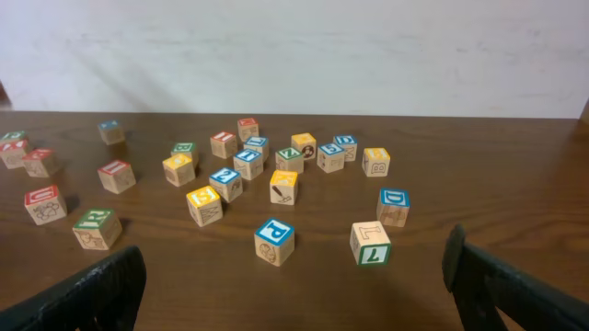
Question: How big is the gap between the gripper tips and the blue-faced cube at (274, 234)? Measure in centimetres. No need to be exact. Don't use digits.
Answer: twenty centimetres

